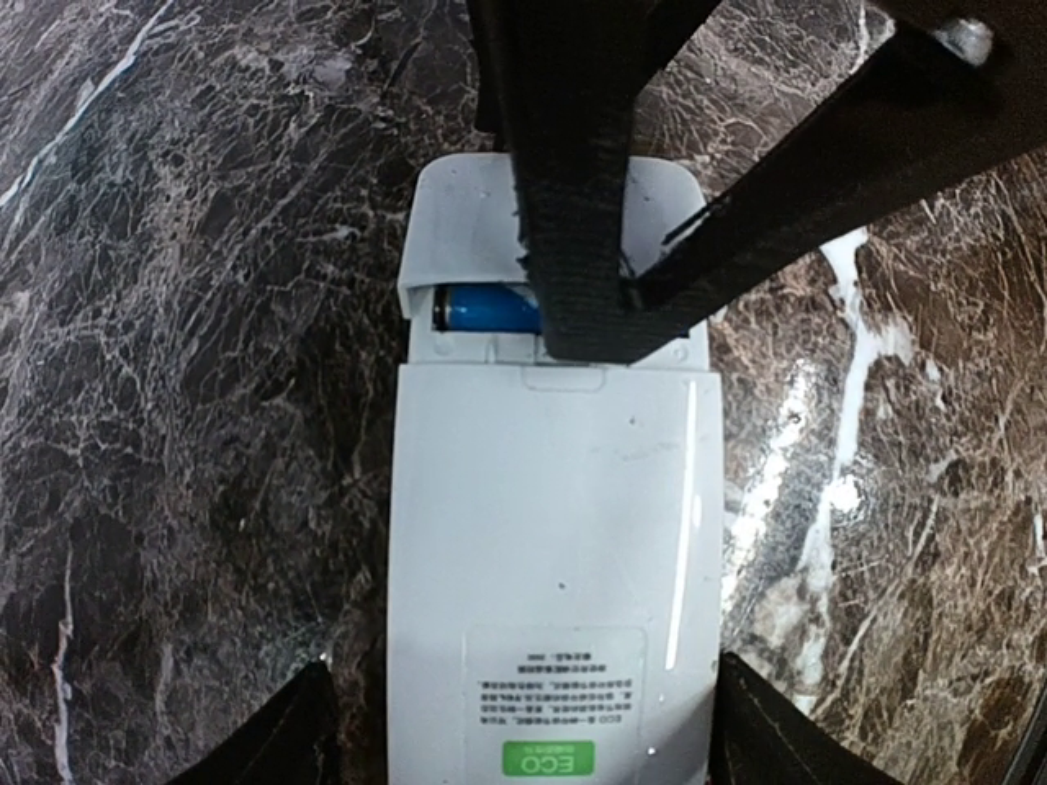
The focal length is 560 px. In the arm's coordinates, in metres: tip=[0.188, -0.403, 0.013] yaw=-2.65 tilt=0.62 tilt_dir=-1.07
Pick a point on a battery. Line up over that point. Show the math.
Battery: at (463, 306)
Spot straight below the gripper: (523, 692)
Offset right in the picture ≈ -0.009 m
Offset up in the picture ≈ 0.068 m
Picture right, in the arm's axes = (cos(yaw), sin(yaw)) = (cos(-2.65), sin(-2.65)) = (-0.882, -0.472)
Picture up, in the arm's axes = (-sin(yaw), cos(yaw)) = (0.472, -0.882)
Move = offset right × picture right + offset up × picture up = -0.009 × (-0.882, -0.472) + 0.068 × (0.472, -0.882) = (0.040, -0.056) m
Goal = tip + move = (0.188, -0.403) + (0.040, -0.056) = (0.228, -0.459) m
Length of the move = √(0.040² + (-0.056)²) = 0.069 m
Lined up before the move (within 0.02 m)? 0.069 ≥ 0.02, so no
